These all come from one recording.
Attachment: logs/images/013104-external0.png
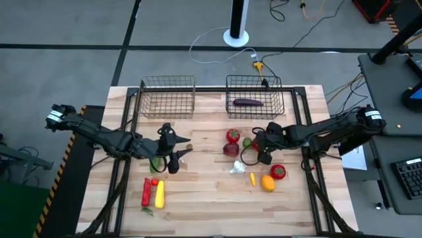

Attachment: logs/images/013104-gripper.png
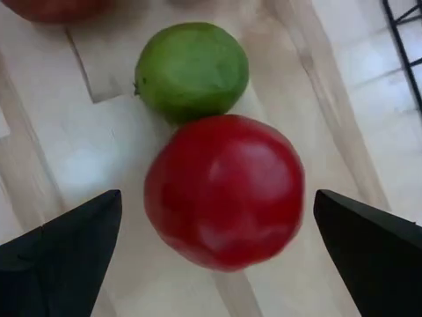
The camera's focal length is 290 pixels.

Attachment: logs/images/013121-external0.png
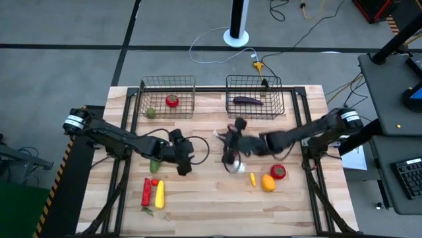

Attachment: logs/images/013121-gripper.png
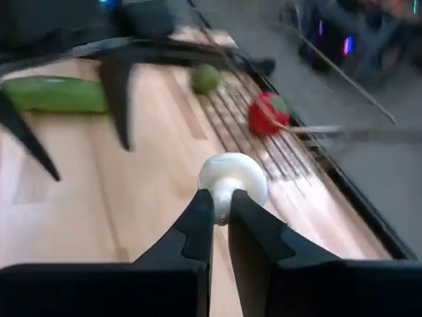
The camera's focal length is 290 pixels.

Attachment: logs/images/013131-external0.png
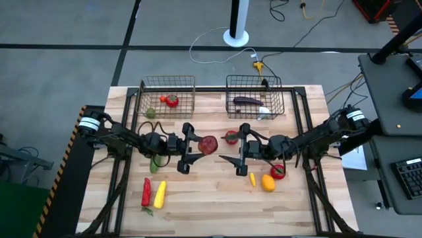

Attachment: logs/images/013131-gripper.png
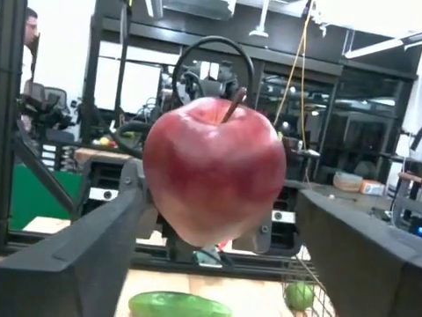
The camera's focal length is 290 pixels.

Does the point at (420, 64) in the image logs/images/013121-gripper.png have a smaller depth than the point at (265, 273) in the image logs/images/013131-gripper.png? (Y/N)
N

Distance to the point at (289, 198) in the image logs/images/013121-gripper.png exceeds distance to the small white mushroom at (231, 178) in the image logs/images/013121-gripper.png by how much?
293 mm

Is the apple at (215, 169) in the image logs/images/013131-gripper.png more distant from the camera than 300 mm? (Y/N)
N

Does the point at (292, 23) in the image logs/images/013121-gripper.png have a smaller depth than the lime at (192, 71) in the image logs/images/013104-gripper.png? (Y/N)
N

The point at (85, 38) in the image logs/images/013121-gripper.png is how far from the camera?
195 mm

